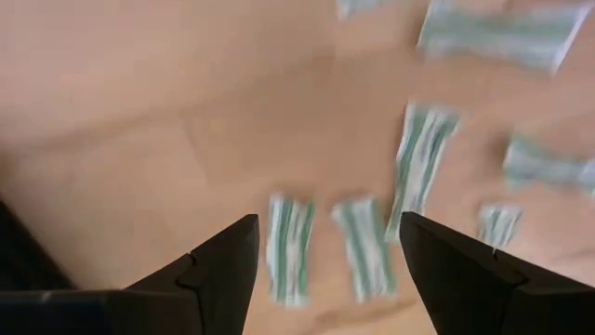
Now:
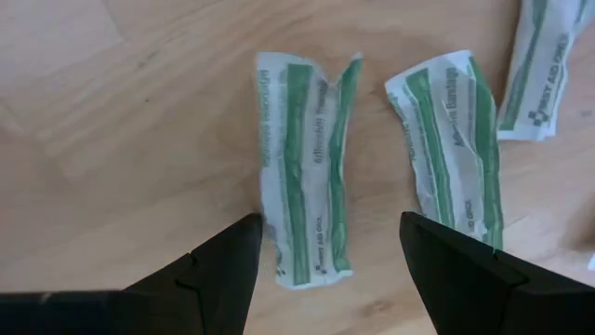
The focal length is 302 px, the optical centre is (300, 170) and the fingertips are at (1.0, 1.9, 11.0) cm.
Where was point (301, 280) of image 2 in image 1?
[281, 298]
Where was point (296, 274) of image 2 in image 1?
[278, 295]
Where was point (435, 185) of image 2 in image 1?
[358, 256]
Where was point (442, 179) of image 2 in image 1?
[362, 253]
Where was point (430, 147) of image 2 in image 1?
[354, 237]
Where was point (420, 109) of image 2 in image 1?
[349, 222]
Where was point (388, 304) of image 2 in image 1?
[332, 316]
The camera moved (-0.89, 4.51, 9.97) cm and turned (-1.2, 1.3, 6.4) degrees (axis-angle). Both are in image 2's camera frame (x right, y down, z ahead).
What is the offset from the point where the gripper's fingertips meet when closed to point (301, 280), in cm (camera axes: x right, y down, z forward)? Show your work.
In image 1: (281, 298)
Lens distortion: small
With the camera's turn undone = (281, 298) rotated by (1.2, -1.3, -6.4) degrees = (288, 292)
Shift in x = 288 - 301 = -13 px
Pixels from centre = 288 - 300 = -12 px
Depth = (focal length × move right - pixels from centre × move ahead) / shift = (302 × (-0.89) - (-12) × 9.97) / (-13) = (-268.78 - (-119.64)) / (-13) = -149.14 / (-13) = 11.5 cm
Right of the camera = (x - centre x) × depth / focal length = (301 - 300) × 11.5 / 302 = 0.0 cm
Down from the camera = (y - centre y) × depth / focal length = (280 - 170) × 11.5 / 302 = 4.2 cm
Offset = (right, down, depth) - fingertips = (0.0, 4.2, 11.5) - (1.0, 1.9, 11.0) = (-1.0, 2.3, 0.5) cm
Would closing now pinch that exact spot? no
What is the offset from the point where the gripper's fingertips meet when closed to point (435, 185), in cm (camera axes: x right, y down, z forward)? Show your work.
In image 1: (358, 256)
Lens distortion: small
With the camera's turn undone = (358, 256) rotated by (1.2, -1.3, -6.4) degrees = (359, 242)
Shift in x = 359 - 435 = -76 px
Pixels from centre = 359 - 300 = 59 px
Depth = (focal length × move right - pixels from centre × move ahead) / shift = (302 × (-0.89) - 59 × 9.97) / (-76) = (-268.78 - 588.23) / (-76) = -857.01 / (-76) = 11.3 cm
Right of the camera = (x - centre x) × depth / focal length = (435 - 300) × 11.3 / 302 = 5.1 cm
Down from the camera = (y - centre y) × depth / focal length = (185 - 170) × 11.3 / 302 = 0.6 cm
Offset = (right, down, depth) - fingertips = (5.1, 0.6, 11.3) - (1.0, 1.9, 11.0) = (4.1, -1.3, 0.3) cm
Would closing now pinch that exact spot? maybe
